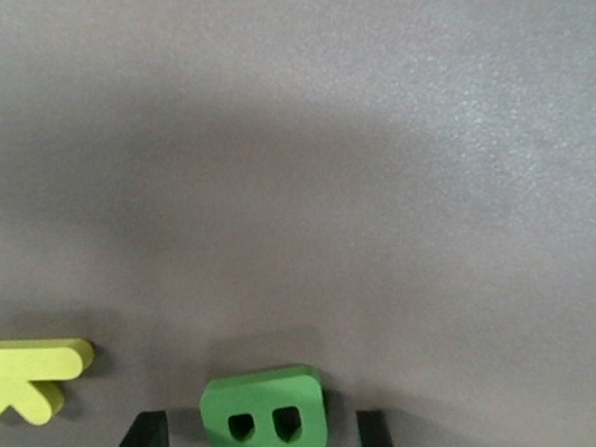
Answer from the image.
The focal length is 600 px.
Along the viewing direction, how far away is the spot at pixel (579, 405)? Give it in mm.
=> About 154 millimetres.
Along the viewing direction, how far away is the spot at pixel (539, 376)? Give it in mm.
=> About 154 millimetres.
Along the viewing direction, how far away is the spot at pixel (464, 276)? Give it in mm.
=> About 151 millimetres.
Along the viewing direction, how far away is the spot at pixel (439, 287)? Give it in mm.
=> About 151 millimetres.
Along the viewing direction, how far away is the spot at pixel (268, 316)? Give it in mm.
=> About 155 millimetres.
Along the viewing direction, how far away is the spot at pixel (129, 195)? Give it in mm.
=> About 152 millimetres.
